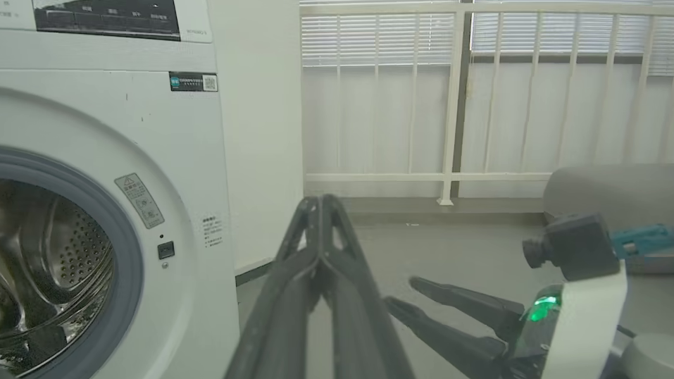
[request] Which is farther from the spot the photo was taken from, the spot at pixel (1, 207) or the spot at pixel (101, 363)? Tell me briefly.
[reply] Probably the spot at pixel (1, 207).
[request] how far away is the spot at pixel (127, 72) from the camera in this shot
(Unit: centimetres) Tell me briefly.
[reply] 39.7 centimeters or so.
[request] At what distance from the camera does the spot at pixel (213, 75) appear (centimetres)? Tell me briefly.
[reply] 46.9 centimeters or so.
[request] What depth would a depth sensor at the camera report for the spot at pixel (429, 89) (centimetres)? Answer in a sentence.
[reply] I'd estimate 181.1 centimeters.
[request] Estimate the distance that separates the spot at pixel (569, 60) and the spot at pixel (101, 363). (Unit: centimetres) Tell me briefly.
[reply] About 209.4 centimeters apart.
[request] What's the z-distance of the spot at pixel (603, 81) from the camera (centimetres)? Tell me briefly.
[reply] Roughly 169.8 centimeters.
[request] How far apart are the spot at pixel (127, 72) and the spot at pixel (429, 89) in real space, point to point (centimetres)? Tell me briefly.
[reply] Looks like 163.6 centimeters.
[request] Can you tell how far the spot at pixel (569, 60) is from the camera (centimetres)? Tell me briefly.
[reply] Looks like 168.6 centimeters.
